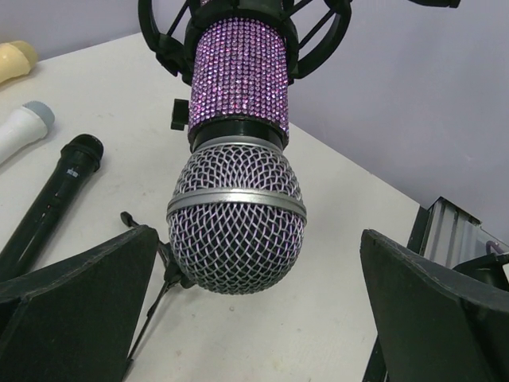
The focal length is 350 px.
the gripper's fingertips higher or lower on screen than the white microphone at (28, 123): lower
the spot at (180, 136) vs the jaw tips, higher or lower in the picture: higher
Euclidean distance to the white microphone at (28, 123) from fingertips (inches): 17.7
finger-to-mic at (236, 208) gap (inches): 1.4
